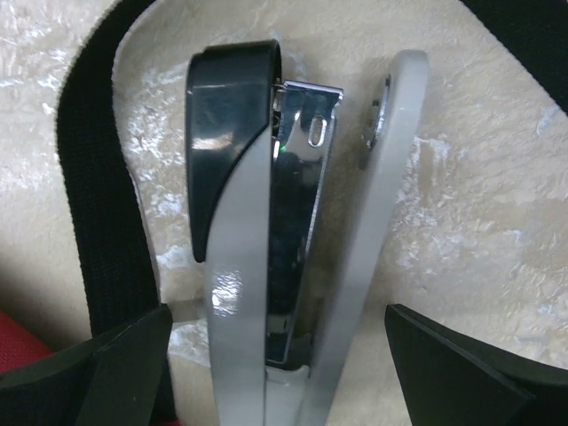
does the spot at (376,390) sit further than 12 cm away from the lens Yes
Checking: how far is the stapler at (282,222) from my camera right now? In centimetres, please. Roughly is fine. Looks like 11 cm.
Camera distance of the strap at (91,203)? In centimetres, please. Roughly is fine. Looks like 14 cm.
